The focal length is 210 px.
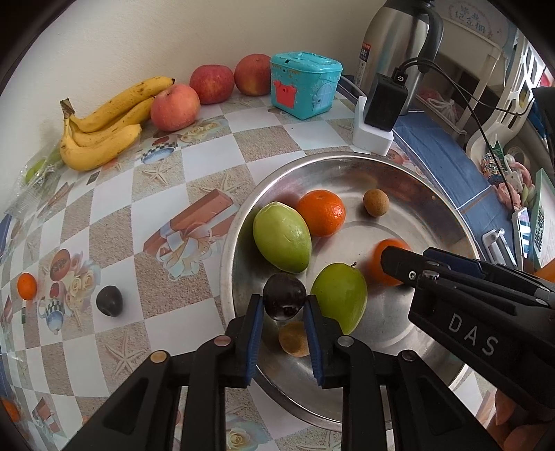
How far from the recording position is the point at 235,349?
73mm

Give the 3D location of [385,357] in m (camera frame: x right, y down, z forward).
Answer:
(0.041, 0.044, 0.067)

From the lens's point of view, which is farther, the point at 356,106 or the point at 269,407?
the point at 356,106

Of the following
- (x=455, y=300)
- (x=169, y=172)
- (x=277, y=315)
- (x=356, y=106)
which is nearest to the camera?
(x=455, y=300)

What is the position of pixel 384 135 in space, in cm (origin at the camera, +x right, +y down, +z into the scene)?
(12.9, -13.6, 21.7)

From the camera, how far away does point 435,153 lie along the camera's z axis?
259 mm

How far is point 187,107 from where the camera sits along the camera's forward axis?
21.5 cm

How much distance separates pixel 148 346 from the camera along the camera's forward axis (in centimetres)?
13.4

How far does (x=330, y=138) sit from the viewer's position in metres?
0.245

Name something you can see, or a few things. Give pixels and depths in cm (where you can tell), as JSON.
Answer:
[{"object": "charger", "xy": [382, 104], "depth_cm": 18.6}, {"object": "teal toy box", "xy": [305, 85], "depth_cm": 20.8}, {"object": "steel kettle", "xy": [392, 45]}, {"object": "small orange", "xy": [27, 286]}, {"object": "steel pan", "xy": [236, 222], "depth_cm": 14.7}, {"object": "dark plum", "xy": [284, 298], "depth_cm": 10.7}]

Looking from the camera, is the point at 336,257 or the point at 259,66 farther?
the point at 259,66

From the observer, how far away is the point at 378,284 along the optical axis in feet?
0.543

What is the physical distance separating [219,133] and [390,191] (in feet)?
0.707

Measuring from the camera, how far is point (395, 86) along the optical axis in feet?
0.532

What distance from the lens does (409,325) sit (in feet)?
0.492

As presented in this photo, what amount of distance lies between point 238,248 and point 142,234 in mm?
110

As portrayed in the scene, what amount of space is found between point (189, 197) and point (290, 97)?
0.607ft

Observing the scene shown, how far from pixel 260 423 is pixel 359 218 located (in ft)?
0.645
